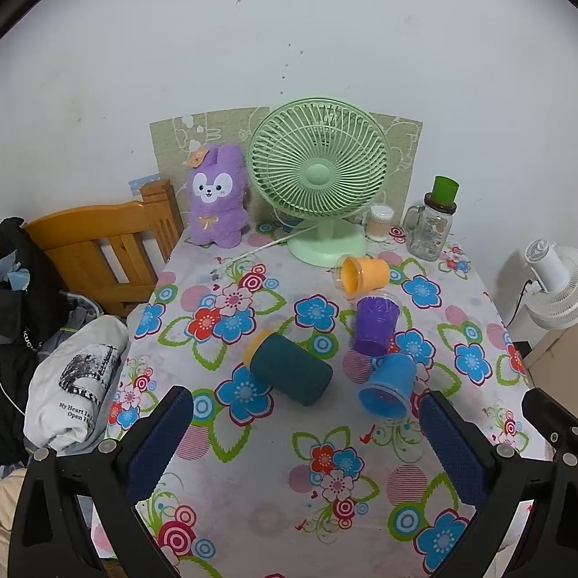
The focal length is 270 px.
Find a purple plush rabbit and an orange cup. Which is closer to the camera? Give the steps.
Purple plush rabbit: pixel (218, 217), depth ≈ 52.9 cm
Orange cup: pixel (357, 275), depth ≈ 47.6 cm
Comparison: 47.6 < 52.9
Answer: orange cup
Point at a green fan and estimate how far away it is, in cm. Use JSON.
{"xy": [317, 157], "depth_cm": 34.0}
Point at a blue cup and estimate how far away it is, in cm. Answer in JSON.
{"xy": [376, 400], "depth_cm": 35.9}
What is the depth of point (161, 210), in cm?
55.7
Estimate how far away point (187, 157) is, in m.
0.513
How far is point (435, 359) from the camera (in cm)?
40.8
